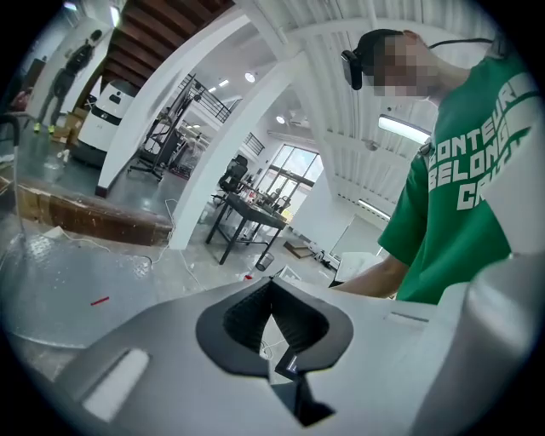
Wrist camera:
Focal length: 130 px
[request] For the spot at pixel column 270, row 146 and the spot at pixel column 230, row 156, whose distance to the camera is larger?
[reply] spot at pixel column 270, row 146
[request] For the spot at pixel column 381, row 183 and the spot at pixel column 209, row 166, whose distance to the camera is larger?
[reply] spot at pixel column 381, row 183
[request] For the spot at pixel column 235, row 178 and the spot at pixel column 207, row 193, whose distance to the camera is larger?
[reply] spot at pixel column 235, row 178
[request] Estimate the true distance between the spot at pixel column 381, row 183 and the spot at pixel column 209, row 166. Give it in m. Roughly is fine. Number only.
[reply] 3.6
